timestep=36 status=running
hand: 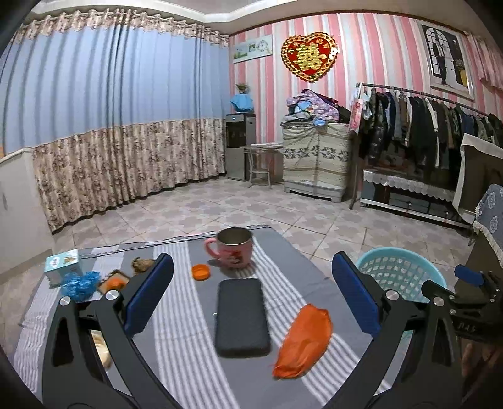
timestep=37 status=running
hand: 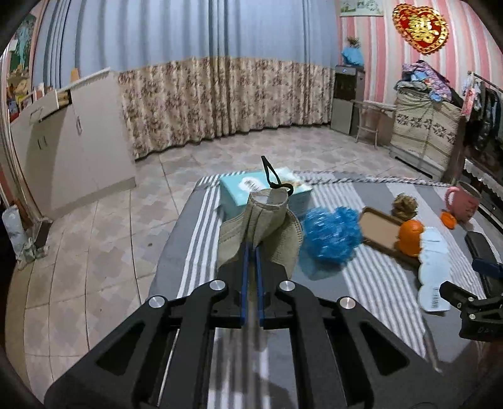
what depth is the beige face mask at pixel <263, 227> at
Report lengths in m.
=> 0.11 meters
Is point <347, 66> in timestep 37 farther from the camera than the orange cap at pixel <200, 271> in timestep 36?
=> Yes
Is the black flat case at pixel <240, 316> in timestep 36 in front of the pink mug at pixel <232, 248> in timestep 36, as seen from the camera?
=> Yes
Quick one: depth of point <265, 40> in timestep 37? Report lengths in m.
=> 1.72 meters
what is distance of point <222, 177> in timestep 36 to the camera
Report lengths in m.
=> 3.13 meters
